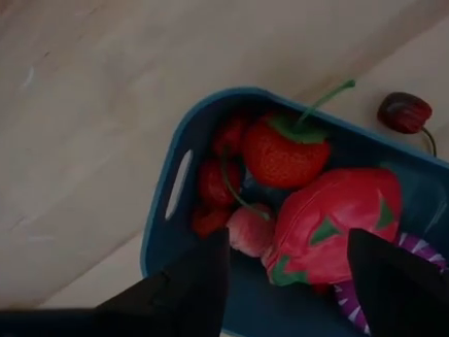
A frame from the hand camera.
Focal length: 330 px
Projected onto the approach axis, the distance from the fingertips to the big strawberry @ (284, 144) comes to 0.05 m.
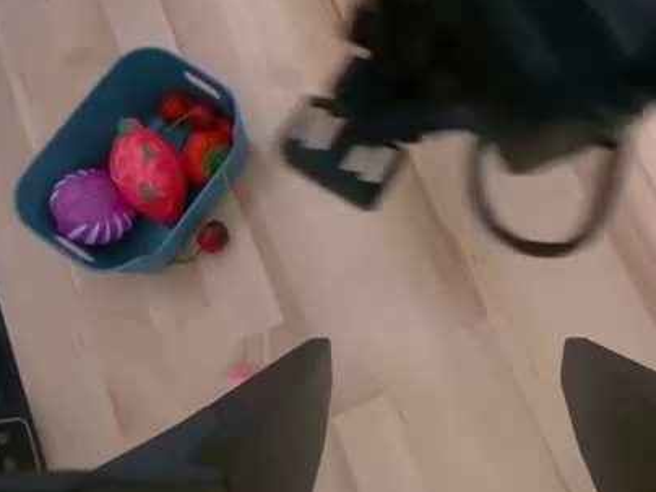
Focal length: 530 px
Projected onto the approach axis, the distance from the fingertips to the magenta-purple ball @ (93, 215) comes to 0.26 m.
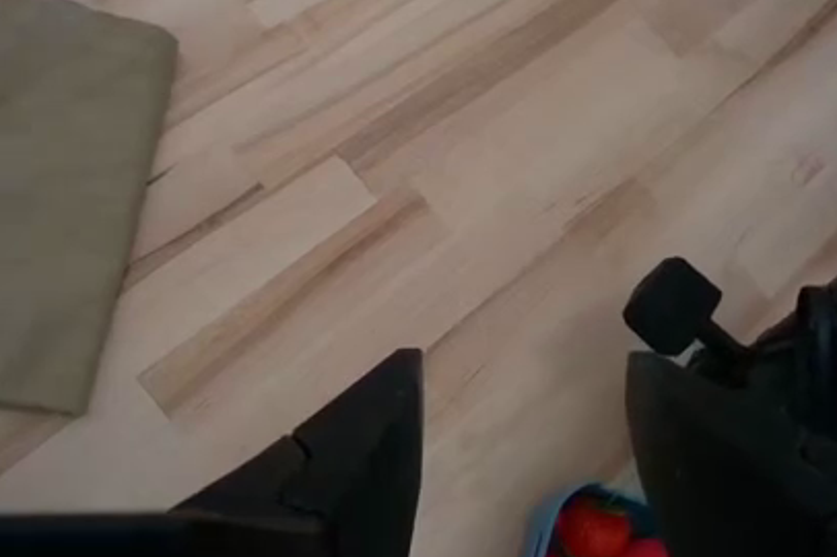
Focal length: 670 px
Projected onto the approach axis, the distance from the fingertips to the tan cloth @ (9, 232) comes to 0.25 m.
